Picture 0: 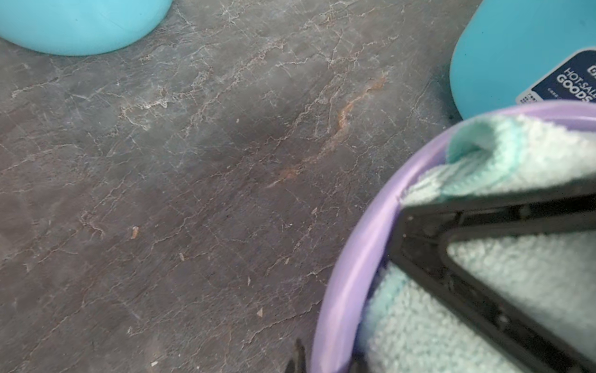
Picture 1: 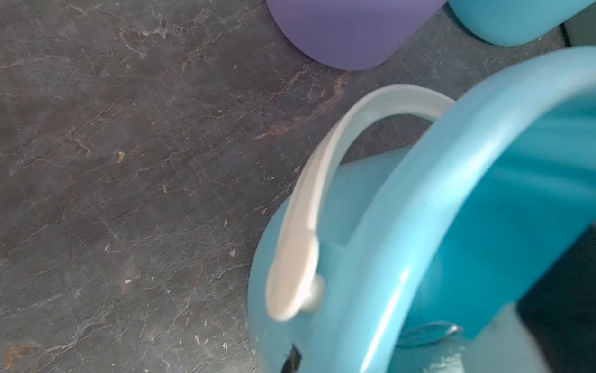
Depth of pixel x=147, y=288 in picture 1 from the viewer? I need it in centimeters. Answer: Roughly 24.9 cm
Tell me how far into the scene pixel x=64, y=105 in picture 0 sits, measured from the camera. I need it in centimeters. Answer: Roughly 28.1 cm
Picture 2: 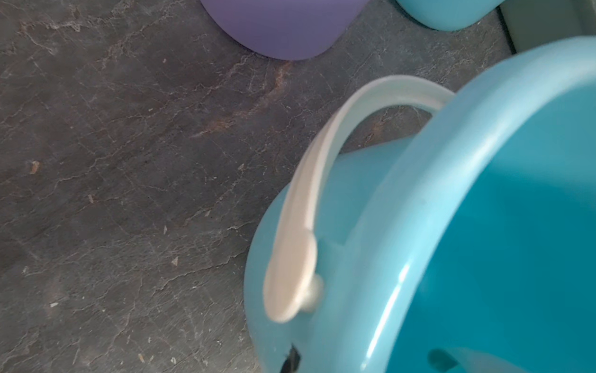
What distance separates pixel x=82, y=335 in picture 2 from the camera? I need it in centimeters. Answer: Roughly 22.7 cm
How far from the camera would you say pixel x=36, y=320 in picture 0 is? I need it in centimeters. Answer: Roughly 22.6 cm
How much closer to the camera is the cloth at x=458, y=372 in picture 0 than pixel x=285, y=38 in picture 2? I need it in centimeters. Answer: 20.7 cm
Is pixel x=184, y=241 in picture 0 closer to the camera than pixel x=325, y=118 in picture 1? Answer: Yes
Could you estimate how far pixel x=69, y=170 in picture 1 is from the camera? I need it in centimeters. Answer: Roughly 25.6 cm
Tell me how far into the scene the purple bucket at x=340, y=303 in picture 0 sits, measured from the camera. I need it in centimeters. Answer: Roughly 8.1 cm
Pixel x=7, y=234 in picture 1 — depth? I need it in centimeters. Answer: Roughly 23.9 cm
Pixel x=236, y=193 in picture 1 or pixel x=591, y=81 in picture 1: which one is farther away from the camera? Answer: Pixel x=236, y=193 in picture 1
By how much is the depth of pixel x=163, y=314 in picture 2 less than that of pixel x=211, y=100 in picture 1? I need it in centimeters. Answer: 4.9 cm
